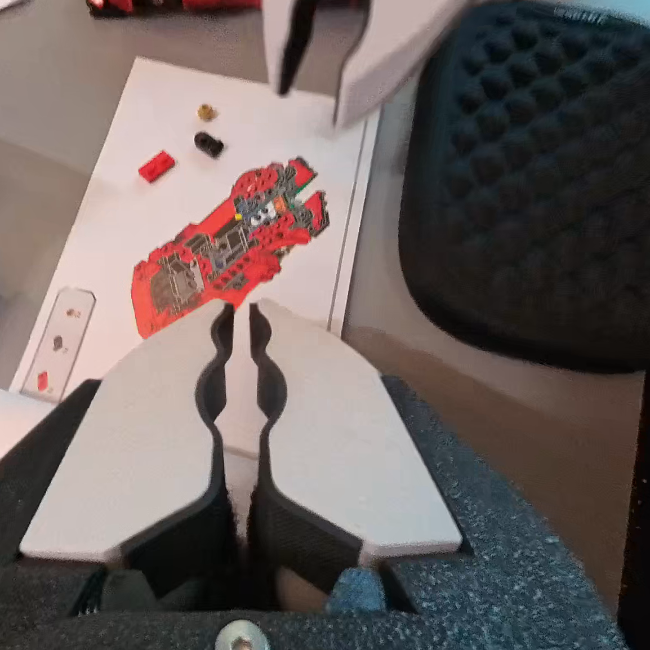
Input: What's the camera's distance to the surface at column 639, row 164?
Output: 22.5 cm
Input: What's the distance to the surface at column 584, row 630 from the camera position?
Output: 6.1 cm
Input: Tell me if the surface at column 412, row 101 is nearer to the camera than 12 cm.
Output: No
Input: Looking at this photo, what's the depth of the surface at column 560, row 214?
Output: 21.0 cm
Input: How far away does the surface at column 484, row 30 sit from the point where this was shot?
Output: 23.7 cm
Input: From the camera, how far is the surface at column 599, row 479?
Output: 19.7 cm
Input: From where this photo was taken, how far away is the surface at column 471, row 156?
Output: 21.2 cm
